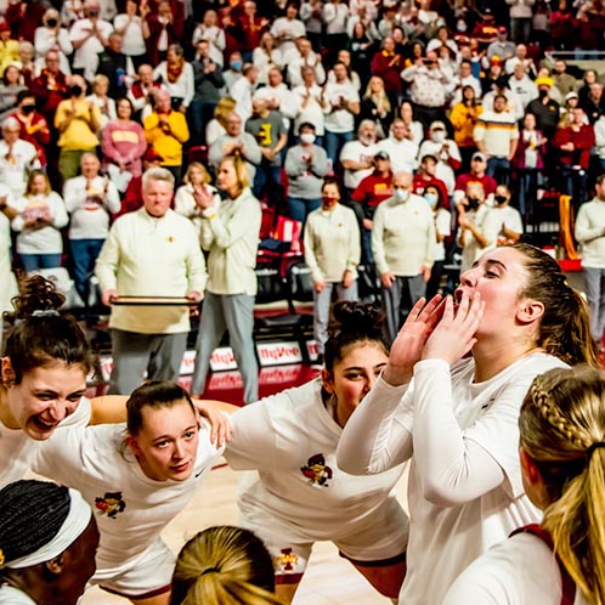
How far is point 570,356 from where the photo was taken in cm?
271

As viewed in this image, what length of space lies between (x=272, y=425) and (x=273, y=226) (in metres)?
6.92

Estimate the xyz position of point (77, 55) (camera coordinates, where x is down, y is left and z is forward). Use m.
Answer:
(-2.93, 2.67, 12.76)

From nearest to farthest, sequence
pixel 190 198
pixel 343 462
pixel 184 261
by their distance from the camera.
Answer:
pixel 343 462, pixel 184 261, pixel 190 198

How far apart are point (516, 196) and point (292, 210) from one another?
3.74 meters

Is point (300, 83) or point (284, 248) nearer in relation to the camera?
point (284, 248)

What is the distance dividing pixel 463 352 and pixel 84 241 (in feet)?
25.1

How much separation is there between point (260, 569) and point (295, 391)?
5.78ft

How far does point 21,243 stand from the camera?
30.3 feet

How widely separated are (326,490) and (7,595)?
5.75 ft

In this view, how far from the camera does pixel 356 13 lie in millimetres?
15880

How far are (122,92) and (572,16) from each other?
1020 centimetres

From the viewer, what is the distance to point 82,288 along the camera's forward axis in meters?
9.75

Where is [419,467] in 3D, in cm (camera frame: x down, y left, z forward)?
(34, -24, 222)

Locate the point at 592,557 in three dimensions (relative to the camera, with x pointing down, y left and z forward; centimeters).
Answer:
(41, -47, 171)

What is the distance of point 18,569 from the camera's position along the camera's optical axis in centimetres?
221

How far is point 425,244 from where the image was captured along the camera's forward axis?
32.5ft

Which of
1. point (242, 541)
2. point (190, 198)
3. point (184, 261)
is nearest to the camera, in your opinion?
point (242, 541)

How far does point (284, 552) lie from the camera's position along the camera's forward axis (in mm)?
3919

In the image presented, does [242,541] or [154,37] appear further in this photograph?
[154,37]

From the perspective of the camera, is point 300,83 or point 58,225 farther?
point 300,83

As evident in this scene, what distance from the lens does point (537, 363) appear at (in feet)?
8.29

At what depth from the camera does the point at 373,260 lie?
10529 millimetres
